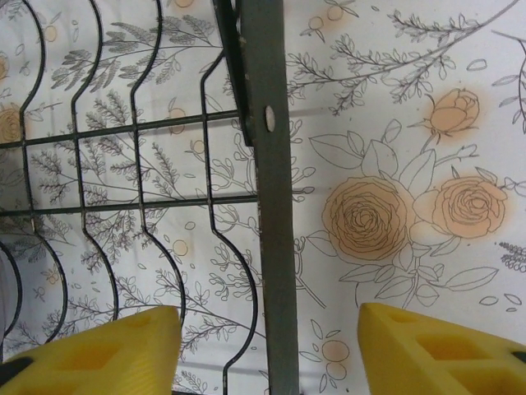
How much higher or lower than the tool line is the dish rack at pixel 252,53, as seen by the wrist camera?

7.0 cm up.

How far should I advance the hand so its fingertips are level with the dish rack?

About 2.6 cm.

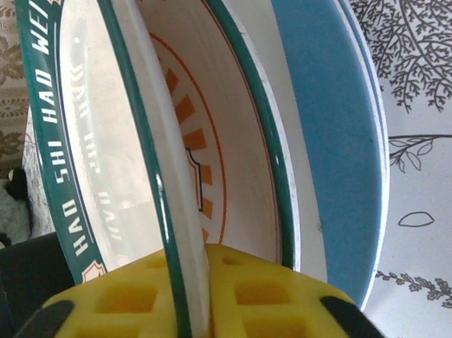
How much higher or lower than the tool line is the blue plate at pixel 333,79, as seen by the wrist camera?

4.9 cm up.

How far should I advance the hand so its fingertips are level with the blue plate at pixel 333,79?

About 0.8 cm.

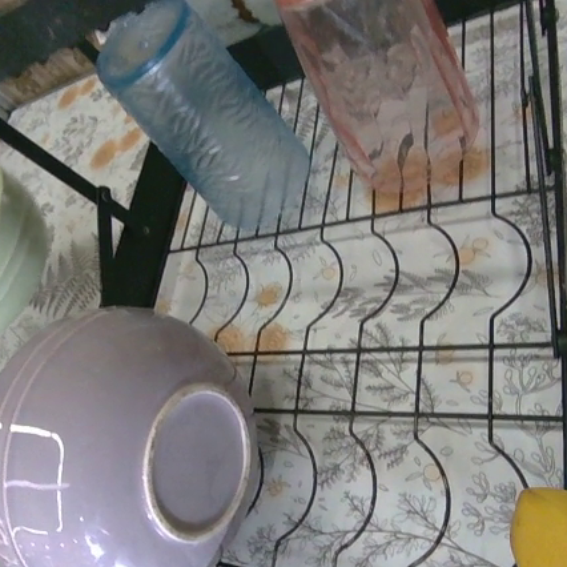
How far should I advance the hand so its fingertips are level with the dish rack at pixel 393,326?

About 21.8 cm.

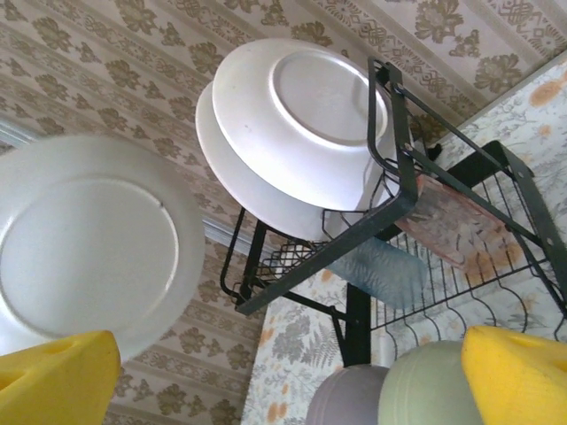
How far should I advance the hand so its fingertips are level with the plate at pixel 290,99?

About 22.5 cm.

